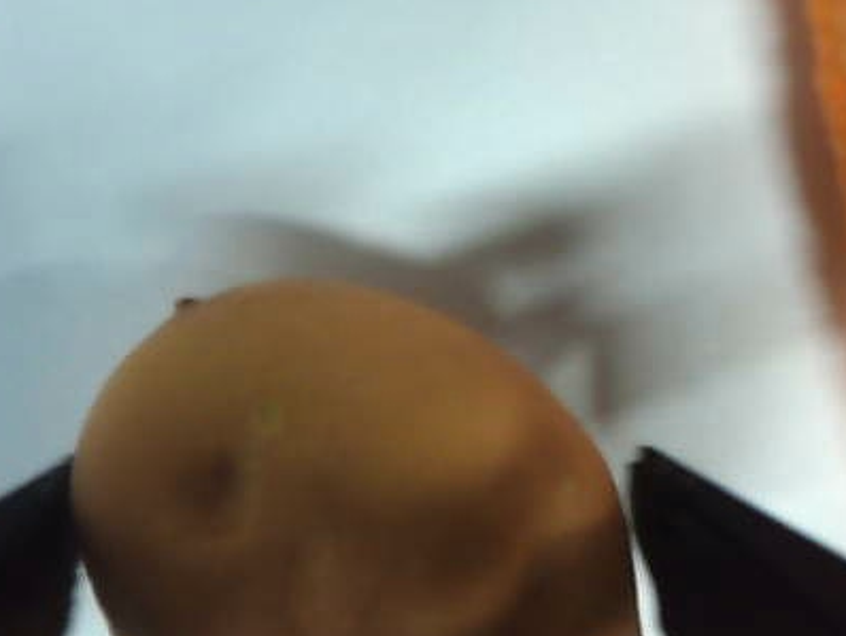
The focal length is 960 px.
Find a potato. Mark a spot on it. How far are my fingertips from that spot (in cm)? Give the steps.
Where the fingertips would meet: at (362, 484), depth ≈ 13.3 cm
Potato: at (353, 530), depth ≈ 9.7 cm
Forward = object depth - fingertip depth = 9.7 - 13.3 = -3.6 cm
Right of the fingertips ≈ -0.1 cm
Down from the fingertips ≈ -0.2 cm
Total distance = √(forward² + right² + down²) = √((-3.6)² + (-0.1)² + (-0.2)²) = 3.6 cm
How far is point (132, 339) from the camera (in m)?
0.152
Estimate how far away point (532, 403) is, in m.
0.110
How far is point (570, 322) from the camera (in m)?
0.160
